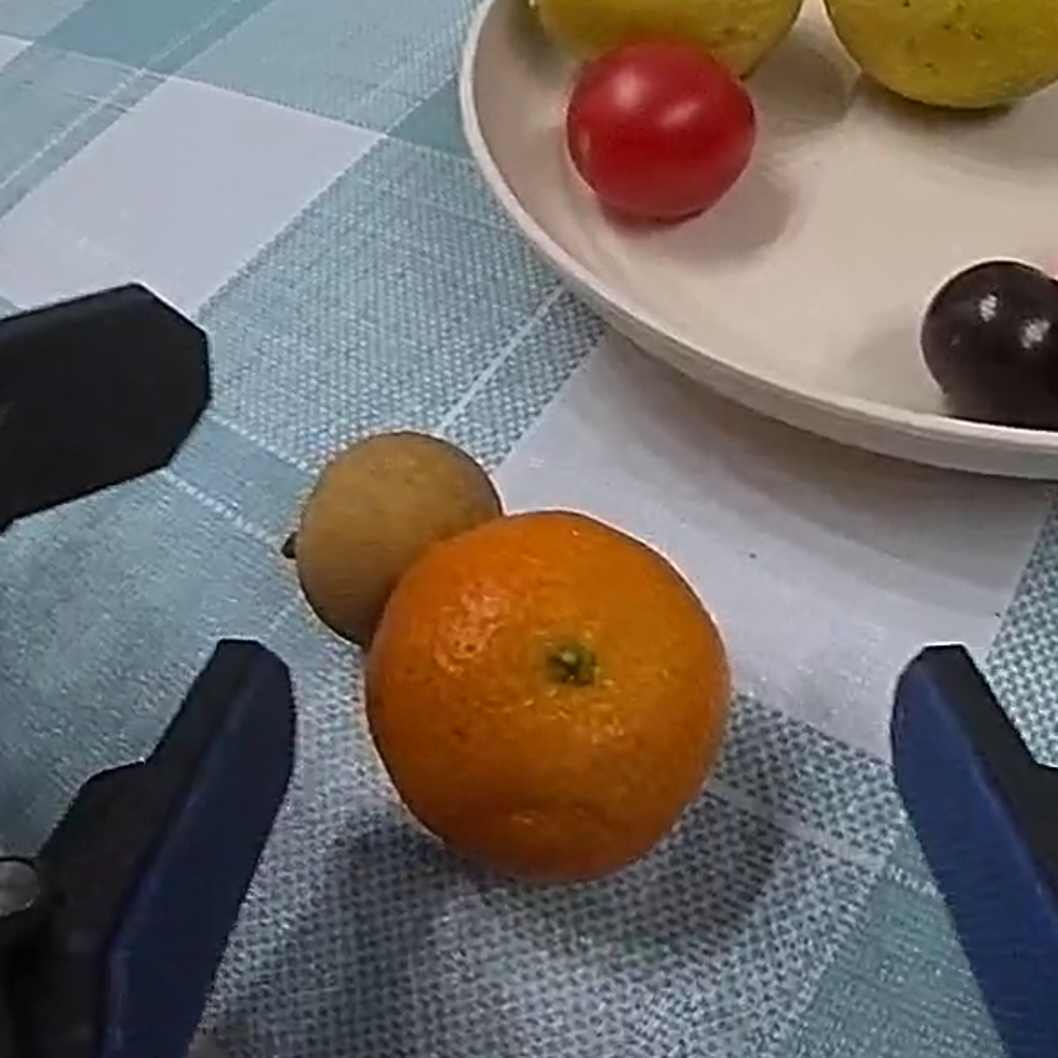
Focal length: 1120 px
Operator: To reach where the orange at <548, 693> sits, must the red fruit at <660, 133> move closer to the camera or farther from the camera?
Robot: closer
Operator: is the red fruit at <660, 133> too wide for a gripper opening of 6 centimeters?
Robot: no
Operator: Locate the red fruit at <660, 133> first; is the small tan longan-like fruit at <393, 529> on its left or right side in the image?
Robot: left
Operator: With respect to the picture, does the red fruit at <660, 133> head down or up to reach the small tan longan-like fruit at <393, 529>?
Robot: down
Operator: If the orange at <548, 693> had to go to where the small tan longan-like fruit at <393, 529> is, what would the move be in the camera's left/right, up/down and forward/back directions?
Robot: 2.0 centimeters left, 1.3 centimeters up and 2.6 centimeters forward
